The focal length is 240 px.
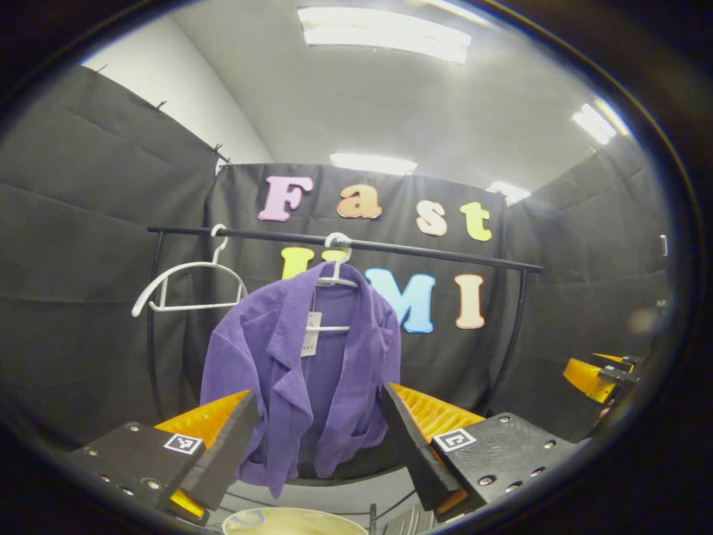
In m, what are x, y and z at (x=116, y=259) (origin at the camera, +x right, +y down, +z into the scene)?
(-0.949, -0.042, 0.580)

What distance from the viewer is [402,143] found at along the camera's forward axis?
2390mm

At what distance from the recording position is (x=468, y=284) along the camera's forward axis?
105.5 centimetres

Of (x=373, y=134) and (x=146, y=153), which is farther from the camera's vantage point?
(x=373, y=134)

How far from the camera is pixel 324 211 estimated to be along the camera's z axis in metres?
1.18

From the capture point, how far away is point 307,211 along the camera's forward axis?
46.38 inches

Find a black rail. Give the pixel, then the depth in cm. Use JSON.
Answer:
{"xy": [391, 248], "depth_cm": 45.0}

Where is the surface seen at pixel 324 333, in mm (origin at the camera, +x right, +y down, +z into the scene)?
(-58, 144, 439)

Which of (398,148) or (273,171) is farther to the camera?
(398,148)

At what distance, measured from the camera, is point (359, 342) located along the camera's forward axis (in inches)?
17.49

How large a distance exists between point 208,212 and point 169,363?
94.9 centimetres

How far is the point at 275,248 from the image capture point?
1115mm

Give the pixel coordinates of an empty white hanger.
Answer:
[189,286]

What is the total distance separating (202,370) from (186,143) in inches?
57.22

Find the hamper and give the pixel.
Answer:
(289, 520)

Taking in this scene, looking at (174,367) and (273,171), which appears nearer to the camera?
(174,367)

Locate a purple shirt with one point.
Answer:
(304,372)

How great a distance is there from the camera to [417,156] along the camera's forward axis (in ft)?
8.53

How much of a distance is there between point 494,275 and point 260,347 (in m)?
1.12

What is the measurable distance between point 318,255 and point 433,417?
1.06 meters

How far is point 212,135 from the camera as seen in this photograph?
1425 mm
